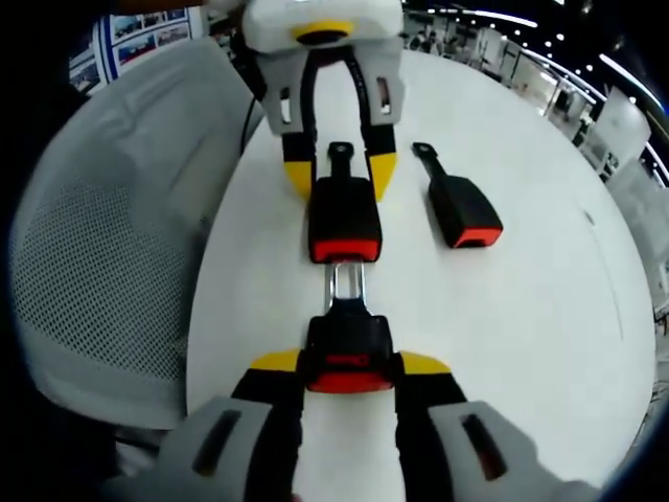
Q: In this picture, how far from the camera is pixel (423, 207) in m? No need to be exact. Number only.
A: 0.19
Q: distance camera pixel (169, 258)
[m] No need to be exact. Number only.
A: 0.15
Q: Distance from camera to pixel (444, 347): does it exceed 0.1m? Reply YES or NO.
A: YES
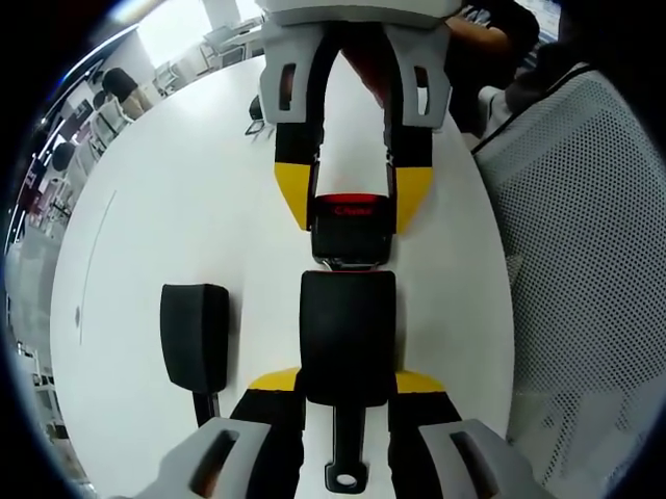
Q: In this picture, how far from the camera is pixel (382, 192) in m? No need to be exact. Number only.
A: 0.16
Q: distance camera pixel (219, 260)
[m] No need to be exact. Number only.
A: 0.15
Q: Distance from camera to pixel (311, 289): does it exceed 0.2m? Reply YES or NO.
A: NO
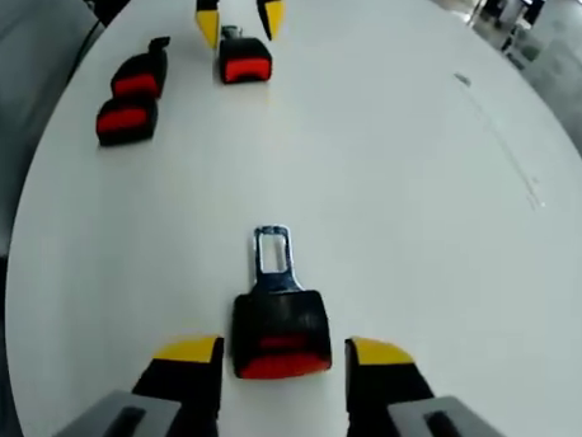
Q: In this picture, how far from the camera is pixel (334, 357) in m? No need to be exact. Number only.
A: 0.14
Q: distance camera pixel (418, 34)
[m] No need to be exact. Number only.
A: 0.43
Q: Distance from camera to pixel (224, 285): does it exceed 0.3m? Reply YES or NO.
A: NO
